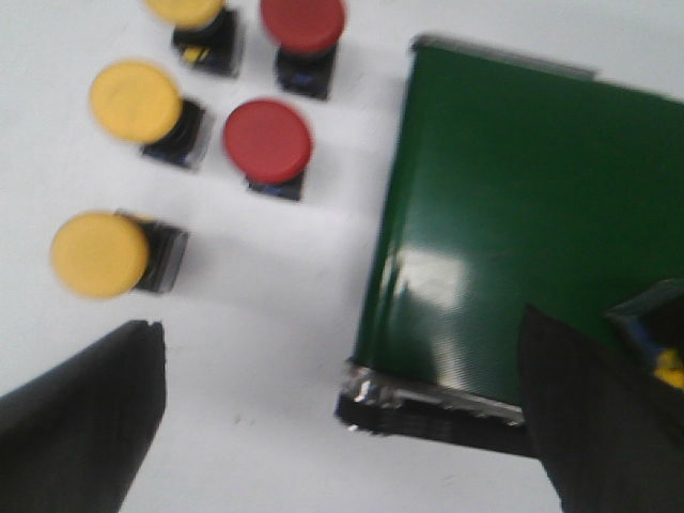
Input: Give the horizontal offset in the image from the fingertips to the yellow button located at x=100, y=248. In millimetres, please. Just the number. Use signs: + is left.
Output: 97
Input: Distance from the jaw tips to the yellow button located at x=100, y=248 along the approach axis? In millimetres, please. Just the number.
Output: 105
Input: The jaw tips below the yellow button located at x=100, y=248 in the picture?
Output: yes
